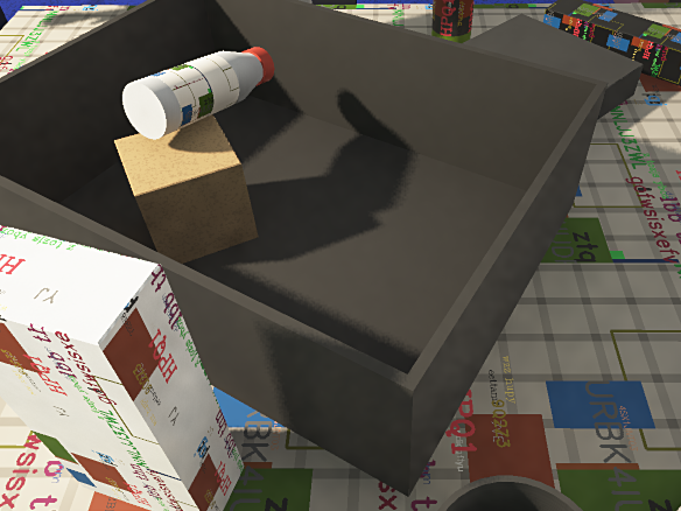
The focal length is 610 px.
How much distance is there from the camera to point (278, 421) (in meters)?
0.40

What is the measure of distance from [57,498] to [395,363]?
22.3 cm

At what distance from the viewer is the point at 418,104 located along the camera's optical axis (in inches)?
21.46

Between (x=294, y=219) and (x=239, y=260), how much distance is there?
0.202 feet

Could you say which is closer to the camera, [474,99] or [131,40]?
[474,99]

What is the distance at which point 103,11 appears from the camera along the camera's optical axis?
32.86 inches

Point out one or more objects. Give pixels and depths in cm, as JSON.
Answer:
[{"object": "box", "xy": [634, 39], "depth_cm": 64.9}, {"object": "bottle", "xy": [194, 90], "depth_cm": 46.5}]

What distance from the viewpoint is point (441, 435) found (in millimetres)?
379

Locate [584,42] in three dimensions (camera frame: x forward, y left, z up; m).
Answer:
(0.646, -0.264, 0.230)

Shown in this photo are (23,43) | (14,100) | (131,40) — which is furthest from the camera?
(23,43)

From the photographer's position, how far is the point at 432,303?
1.495 ft

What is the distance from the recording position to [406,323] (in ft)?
1.46

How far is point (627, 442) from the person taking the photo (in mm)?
372

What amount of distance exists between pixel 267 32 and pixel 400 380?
16.81 inches

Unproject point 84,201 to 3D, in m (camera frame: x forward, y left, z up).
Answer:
(0.563, 0.226, 0.048)

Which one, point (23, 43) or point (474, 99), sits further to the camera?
point (23, 43)

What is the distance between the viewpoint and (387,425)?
0.31 metres

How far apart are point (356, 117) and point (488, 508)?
402 millimetres
